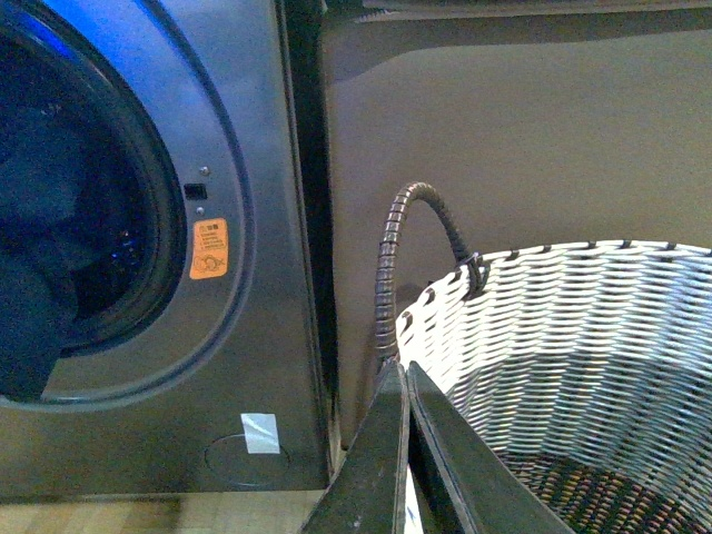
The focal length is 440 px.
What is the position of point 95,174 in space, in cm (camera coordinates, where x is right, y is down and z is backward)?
(-23.3, -8.7, -39.1)

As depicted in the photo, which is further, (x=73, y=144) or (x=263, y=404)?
(x=263, y=404)

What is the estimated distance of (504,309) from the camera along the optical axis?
390mm

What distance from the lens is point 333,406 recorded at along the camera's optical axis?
57.6 centimetres

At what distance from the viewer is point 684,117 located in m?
0.364

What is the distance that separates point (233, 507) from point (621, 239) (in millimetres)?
593

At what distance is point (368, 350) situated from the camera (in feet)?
1.656

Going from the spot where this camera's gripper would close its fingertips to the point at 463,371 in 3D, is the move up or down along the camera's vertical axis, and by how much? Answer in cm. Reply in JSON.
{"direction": "down", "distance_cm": 6.6}

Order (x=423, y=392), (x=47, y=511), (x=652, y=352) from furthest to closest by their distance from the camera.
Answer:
(x=47, y=511)
(x=652, y=352)
(x=423, y=392)

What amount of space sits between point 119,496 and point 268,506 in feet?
0.719

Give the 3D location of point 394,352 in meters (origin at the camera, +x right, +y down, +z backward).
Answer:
(0.020, 0.043, -0.237)

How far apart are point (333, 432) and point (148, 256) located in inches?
12.94

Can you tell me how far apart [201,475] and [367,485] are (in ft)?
2.047

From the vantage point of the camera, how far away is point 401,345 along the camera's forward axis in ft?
0.887

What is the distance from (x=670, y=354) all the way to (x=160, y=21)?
52.5cm

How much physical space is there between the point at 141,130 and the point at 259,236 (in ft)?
0.425

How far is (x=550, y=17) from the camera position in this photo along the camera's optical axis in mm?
334

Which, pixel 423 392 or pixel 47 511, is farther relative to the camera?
pixel 47 511

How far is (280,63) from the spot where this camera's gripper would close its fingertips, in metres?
0.301

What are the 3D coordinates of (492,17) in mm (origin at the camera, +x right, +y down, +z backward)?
(103, -194, -334)

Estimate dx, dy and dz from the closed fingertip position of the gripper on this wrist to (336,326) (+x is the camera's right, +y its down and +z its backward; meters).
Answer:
(-0.031, 0.041, -0.421)

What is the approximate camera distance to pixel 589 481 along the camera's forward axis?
1.622ft

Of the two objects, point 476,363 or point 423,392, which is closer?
point 423,392

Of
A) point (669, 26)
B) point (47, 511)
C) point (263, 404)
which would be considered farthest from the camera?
point (47, 511)

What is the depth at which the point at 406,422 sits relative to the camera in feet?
0.253

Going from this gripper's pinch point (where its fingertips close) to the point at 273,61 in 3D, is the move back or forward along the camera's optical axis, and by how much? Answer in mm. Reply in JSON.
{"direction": "forward", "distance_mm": 229}

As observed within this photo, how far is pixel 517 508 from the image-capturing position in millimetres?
58
